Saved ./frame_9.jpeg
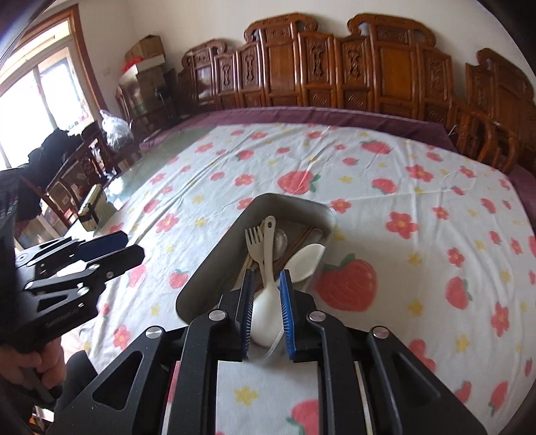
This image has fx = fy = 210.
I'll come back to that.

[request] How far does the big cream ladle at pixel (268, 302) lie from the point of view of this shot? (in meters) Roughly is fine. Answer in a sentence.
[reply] In this image, the depth of the big cream ladle at pixel (268, 302) is roughly 0.21 m.
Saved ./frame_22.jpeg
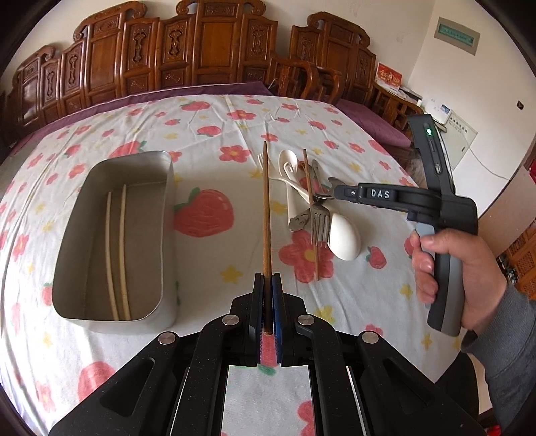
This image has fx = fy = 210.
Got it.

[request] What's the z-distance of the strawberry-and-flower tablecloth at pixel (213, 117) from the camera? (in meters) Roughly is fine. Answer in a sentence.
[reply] The range from the camera to the strawberry-and-flower tablecloth at pixel (213, 117) is 0.42 m.
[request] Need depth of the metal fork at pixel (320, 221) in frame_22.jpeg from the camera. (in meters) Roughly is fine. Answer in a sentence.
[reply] Along the camera's viewing axis, the metal fork at pixel (320, 221) in frame_22.jpeg is 0.24 m out.
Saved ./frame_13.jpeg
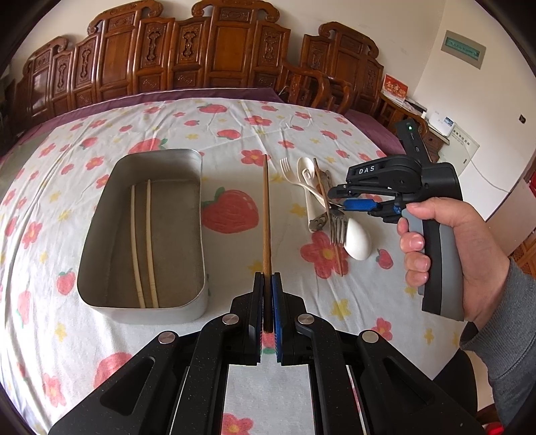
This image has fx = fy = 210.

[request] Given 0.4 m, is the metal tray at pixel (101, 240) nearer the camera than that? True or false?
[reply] True
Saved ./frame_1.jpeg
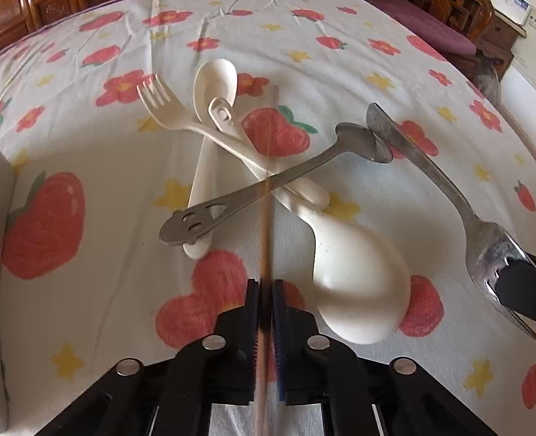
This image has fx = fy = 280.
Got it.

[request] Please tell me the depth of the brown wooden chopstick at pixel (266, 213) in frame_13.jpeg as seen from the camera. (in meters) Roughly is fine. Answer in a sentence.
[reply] From where the picture was taken, the brown wooden chopstick at pixel (266, 213) in frame_13.jpeg is about 0.18 m away.
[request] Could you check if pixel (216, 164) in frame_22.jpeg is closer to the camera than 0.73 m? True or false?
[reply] True
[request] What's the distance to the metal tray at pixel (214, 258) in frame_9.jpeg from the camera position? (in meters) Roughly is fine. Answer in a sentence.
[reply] The range from the camera to the metal tray at pixel (214, 258) in frame_9.jpeg is 0.25 m.
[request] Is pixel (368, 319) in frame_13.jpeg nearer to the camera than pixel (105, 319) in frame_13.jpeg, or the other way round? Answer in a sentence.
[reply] Comparing pixel (105, 319) in frame_13.jpeg with pixel (368, 319) in frame_13.jpeg, the nearer to the camera is pixel (105, 319) in frame_13.jpeg.
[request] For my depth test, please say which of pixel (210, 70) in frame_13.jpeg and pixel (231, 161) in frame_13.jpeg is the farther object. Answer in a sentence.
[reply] Of pixel (210, 70) in frame_13.jpeg and pixel (231, 161) in frame_13.jpeg, the more distant from the viewpoint is pixel (210, 70) in frame_13.jpeg.
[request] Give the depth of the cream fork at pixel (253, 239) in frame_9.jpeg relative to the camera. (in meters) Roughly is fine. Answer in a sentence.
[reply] The distance from the camera to the cream fork at pixel (253, 239) in frame_9.jpeg comes out to 0.29 m.
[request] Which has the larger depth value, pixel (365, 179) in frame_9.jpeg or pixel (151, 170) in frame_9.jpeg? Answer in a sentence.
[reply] Between pixel (365, 179) in frame_9.jpeg and pixel (151, 170) in frame_9.jpeg, the object deeper in the scene is pixel (151, 170) in frame_9.jpeg.
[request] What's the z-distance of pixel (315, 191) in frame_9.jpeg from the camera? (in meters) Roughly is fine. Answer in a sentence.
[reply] The camera is separated from pixel (315, 191) in frame_9.jpeg by 0.37 m.
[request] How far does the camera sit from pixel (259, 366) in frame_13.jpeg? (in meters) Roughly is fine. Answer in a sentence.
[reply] The distance from the camera to pixel (259, 366) in frame_13.jpeg comes out to 0.16 m.
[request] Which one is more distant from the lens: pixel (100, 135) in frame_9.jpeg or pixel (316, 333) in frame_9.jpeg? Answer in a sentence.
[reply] As for pixel (100, 135) in frame_9.jpeg and pixel (316, 333) in frame_9.jpeg, the farther away is pixel (100, 135) in frame_9.jpeg.
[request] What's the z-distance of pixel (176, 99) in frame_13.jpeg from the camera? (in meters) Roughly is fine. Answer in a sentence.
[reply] The range from the camera to pixel (176, 99) in frame_13.jpeg is 0.78 m.
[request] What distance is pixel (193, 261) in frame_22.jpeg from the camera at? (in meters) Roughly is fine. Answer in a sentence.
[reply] The distance from the camera to pixel (193, 261) in frame_22.jpeg is 0.21 m.
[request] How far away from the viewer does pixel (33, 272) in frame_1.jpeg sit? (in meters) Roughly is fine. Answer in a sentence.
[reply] The distance from the camera to pixel (33, 272) in frame_1.jpeg is 0.12 m.
